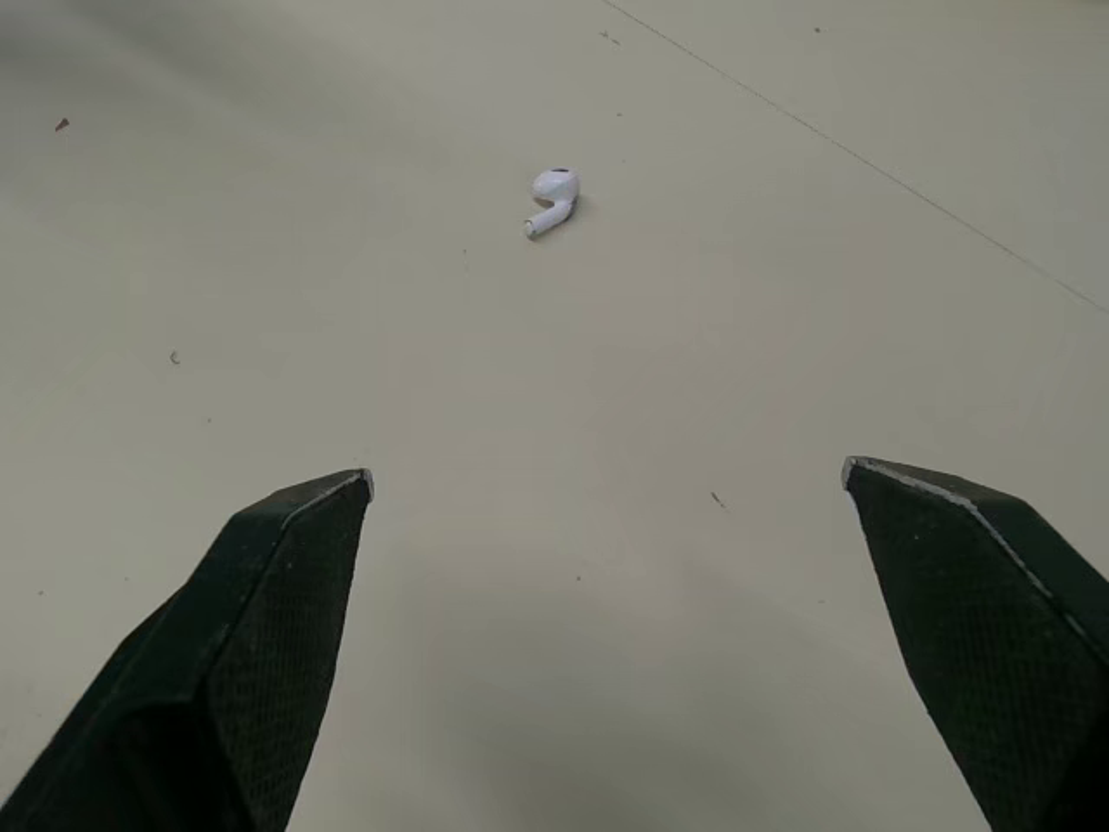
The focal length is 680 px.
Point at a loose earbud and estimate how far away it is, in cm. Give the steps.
Location: (555, 193)
Opposite edges: (548, 231), (559, 169)
Span in the image = √((559 - 548)² + (231 - 169)²) = 63 px
True span ≈ 2.3 cm
Distance = focal length · true span / span in the image = 680 · 2.3 / 63 = 24.8 cm
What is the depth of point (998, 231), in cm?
28.0
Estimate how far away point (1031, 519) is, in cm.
7.2
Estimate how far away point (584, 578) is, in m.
0.15
